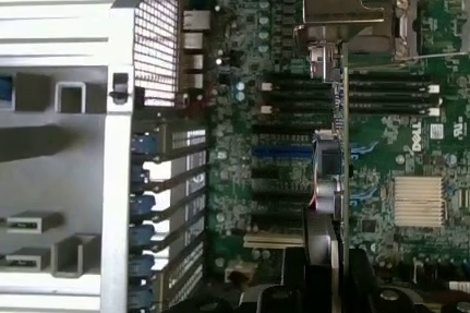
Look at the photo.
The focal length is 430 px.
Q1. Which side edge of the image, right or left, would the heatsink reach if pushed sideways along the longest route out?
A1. left

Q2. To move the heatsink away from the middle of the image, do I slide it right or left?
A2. right

